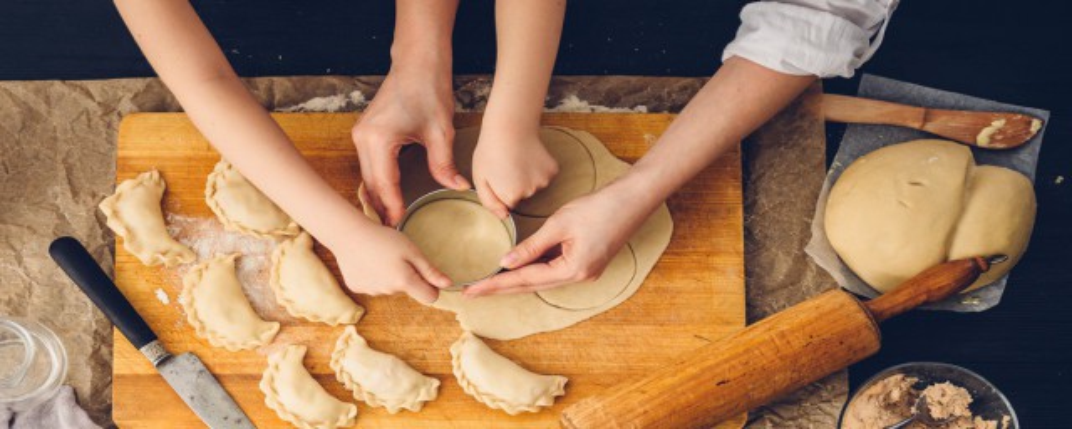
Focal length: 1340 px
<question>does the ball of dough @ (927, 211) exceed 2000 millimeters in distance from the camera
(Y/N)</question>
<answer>N</answer>
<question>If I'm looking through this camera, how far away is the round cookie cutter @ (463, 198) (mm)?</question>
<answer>approximately 1075 millimeters</answer>
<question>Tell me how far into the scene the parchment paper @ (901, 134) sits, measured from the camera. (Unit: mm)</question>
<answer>approximately 1141 millimeters</answer>
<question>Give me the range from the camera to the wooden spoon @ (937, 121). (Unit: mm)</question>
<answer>approximately 1127 millimeters</answer>
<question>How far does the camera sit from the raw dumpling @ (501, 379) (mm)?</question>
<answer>approximately 1061 millimeters</answer>
